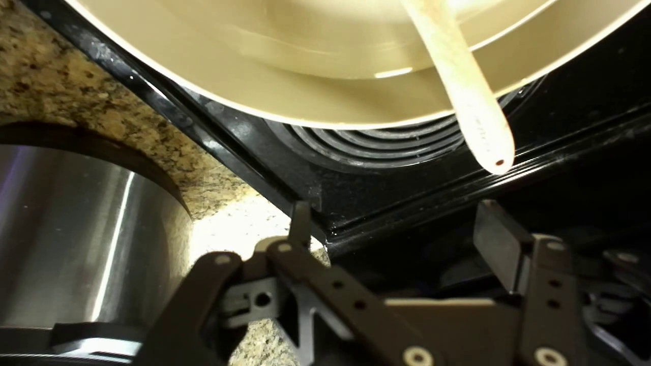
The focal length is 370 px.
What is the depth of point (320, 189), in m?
0.36
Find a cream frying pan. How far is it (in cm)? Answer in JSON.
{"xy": [283, 95], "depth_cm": 19.8}
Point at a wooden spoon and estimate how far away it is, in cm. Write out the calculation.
Position in the image: (480, 116)
Edges: (446, 89), (482, 73)
Span in the image = √((482 − 446)² + (89 − 73)²) = 39 px
Actual span ≈ 1.8 cm
Depth = focal length × actual span / span in the image = 370 × 1.8 / 39 = 17.1 cm
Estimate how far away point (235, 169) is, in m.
0.30
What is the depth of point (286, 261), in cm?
11.1
